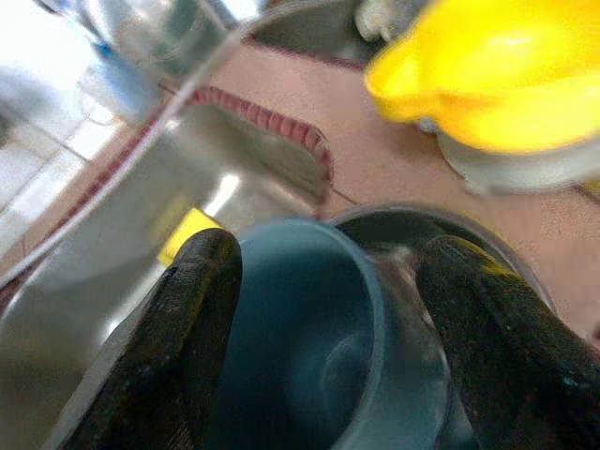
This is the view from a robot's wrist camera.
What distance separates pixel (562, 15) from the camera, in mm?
Looks like 189 mm.
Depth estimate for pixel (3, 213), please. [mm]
Maybe 498 mm.
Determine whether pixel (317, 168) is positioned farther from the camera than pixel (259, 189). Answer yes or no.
no
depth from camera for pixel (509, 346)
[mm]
The camera is 63 mm from pixel (509, 346).
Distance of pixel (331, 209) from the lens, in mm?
The camera is 255 mm from pixel (331, 209).
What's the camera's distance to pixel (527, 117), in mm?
Maybe 147 mm.
